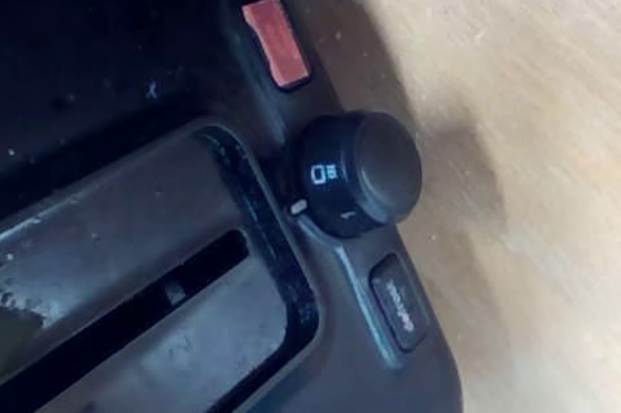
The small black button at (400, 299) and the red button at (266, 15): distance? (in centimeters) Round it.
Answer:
I'd say 10 centimeters.
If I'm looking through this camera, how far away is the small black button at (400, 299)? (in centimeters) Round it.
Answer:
Estimated at 31 centimeters.
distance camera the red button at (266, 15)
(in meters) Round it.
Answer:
Maybe 0.28 meters.
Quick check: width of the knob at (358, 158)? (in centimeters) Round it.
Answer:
My estimate is 4 centimeters.
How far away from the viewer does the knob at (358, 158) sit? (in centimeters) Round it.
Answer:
Roughly 27 centimeters from the viewpoint.
